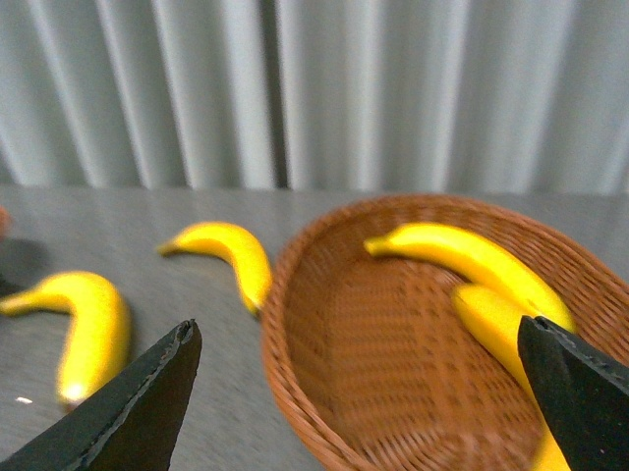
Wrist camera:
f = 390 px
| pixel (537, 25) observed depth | 0.522 metres. |
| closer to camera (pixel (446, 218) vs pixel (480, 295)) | Pixel (480, 295). |
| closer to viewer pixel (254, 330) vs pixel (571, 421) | Pixel (571, 421). |
